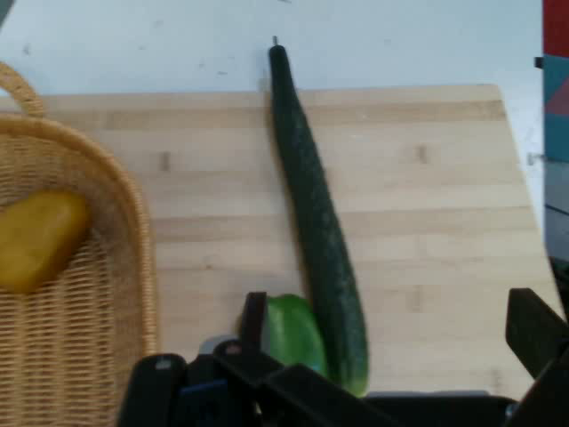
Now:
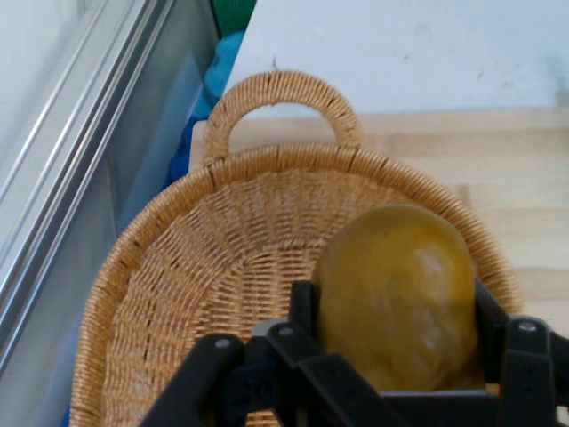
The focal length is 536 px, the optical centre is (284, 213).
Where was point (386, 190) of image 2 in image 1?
[73, 154]
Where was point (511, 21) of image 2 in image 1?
[234, 21]
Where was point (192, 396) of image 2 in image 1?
on the gripper
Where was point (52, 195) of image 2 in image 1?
out of view
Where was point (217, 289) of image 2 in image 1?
out of view
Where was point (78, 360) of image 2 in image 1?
out of view
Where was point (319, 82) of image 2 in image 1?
out of view
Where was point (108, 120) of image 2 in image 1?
out of view
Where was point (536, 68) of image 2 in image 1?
[246, 60]
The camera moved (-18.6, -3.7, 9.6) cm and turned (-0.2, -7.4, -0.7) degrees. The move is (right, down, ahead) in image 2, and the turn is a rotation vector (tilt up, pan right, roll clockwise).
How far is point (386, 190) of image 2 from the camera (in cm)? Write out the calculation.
Match in image 1: (73, 154)
Lens distortion: small
Corrected for the turn = (73, 154) rotated by (0.2, 7.4, 0.7) degrees = (150, 152)
Shift in x = 150 − 386 = -236 px
Pixels from centre = 150 − 284 = -134 px
Depth = (focal length × move right − pixels from centre × move ahead) / shift = (536 × (-18.6) − (-134) × 9.6) / (-236) = (-9969.6 − (-1286.4)) / (-236) = -8683.2 / (-236) = 36.8 cm
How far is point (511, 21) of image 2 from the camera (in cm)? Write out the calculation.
Match in image 1: (234, 21)
Lens distortion: small
Corrected for the turn = (234, 21) rotated by (0.2, 7.4, 0.7) degrees = (306, 19)
Shift in x = 306 − 511 = -205 px
Pixels from centre = 306 − 284 = 22 px
Depth = (focal length × move right − pixels from centre × move ahead) / shift = (536 × (-18.6) − 22 × 9.6) / (-205) = (-9969.6 − 211.2) / (-205) = -10180.8 / (-205) = 49.7 cm
